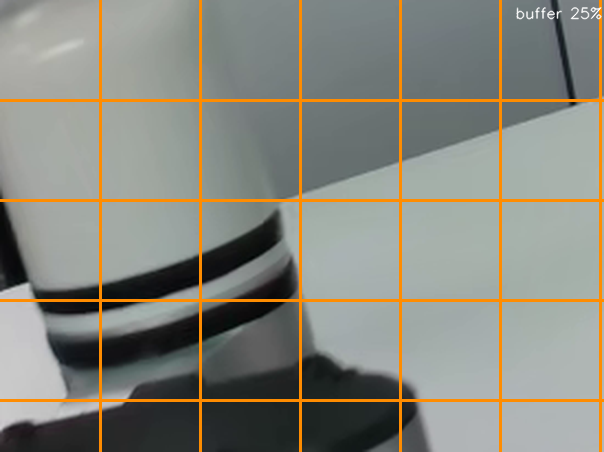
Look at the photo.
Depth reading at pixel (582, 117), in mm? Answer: 792 mm
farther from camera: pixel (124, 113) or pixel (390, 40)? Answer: pixel (390, 40)
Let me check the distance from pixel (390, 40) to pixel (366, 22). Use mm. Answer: 21 mm
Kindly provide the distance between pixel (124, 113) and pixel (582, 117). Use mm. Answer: 525 mm
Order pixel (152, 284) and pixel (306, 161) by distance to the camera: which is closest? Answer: pixel (152, 284)
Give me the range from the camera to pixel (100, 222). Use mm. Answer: 319 mm
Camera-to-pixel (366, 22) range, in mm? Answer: 873 mm
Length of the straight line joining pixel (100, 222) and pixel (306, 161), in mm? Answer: 602 mm
